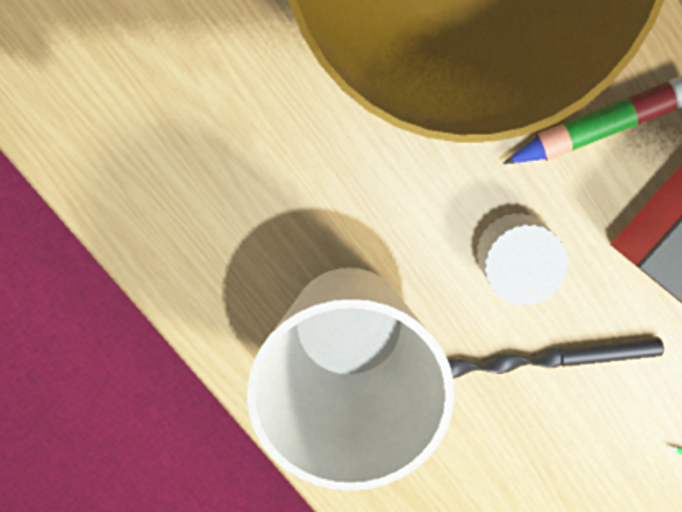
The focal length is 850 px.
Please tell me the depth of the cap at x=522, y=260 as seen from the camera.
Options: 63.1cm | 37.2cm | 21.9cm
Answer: 37.2cm
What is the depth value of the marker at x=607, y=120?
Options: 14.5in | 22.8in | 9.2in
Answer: 14.5in
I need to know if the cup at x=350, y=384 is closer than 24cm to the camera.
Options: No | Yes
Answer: No
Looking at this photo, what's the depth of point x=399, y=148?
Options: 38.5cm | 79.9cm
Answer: 38.5cm
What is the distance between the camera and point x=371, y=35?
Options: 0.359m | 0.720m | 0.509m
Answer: 0.359m
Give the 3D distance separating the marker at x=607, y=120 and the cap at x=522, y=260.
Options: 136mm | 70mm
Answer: 70mm
